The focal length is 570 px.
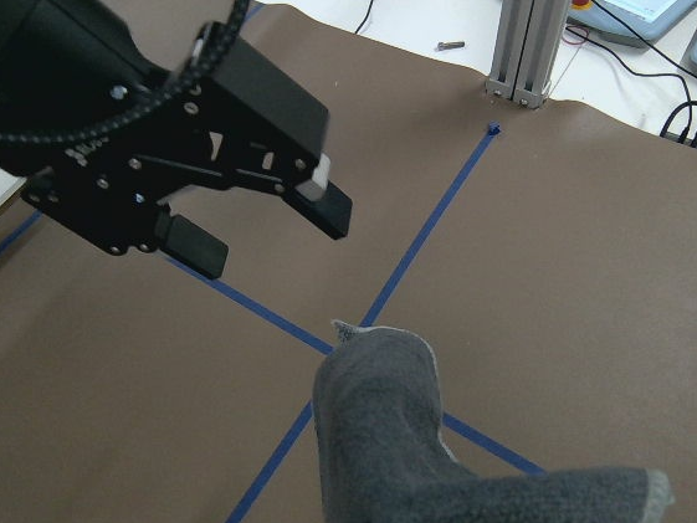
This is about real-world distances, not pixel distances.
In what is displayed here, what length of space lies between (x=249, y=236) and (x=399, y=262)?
164mm

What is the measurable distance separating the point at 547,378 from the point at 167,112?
1.344 feet

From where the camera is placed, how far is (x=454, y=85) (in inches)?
27.90

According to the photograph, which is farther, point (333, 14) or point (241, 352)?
point (333, 14)

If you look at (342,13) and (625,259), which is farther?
(342,13)

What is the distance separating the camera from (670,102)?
0.796 metres

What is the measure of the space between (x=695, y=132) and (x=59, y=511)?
32.37 inches

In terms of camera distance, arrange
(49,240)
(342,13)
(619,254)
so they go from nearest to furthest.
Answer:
(619,254), (49,240), (342,13)

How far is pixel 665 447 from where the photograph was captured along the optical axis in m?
0.475

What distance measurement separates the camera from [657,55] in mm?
845

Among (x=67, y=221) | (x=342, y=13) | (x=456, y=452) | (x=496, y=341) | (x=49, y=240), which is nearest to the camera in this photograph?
(x=67, y=221)

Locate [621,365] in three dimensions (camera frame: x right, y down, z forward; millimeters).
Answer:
(239, 91, 512)

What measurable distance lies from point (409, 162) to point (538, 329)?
9.28 inches

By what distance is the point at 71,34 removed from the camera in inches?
7.87

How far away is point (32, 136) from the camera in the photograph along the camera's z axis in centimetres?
20.7

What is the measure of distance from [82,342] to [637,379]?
51.8cm

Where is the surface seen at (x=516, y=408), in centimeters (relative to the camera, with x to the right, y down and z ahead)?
(14.4, 12.6, 50.0)

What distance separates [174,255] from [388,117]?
16.84 inches

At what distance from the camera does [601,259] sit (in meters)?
0.569

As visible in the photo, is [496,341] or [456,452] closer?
[456,452]

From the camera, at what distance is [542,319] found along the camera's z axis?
1.773ft

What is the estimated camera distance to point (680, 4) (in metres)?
0.876

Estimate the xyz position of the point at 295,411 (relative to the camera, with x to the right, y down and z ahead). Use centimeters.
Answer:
(-4.8, 13.4, 51.3)
